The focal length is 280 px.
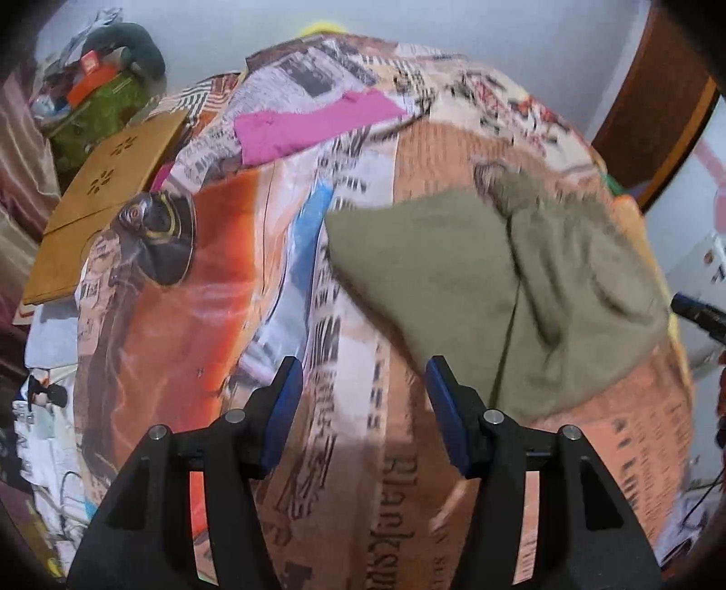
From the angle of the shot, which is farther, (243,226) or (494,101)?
(494,101)

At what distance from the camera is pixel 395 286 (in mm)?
167

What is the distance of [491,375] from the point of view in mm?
133

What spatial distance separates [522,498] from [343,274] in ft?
0.530

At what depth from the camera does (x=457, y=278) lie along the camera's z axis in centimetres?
16.2

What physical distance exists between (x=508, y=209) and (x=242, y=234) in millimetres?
252

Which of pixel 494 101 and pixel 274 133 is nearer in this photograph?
pixel 274 133

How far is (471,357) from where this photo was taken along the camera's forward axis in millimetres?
140

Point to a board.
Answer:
[114,191]

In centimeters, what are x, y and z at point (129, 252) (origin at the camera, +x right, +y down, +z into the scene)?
(-21.7, -3.7, 18.7)

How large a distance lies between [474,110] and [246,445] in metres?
0.491

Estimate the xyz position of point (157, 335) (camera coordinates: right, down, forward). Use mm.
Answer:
(-169, 35, 179)

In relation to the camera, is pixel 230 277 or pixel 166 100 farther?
pixel 166 100

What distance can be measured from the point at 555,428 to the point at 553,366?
0.035 metres

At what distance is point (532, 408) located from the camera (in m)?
0.117

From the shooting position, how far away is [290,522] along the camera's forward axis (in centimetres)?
10.4

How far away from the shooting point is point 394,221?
0.192 metres

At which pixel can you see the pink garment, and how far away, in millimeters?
[313, 123], 370 millimeters

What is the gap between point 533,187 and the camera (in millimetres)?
234
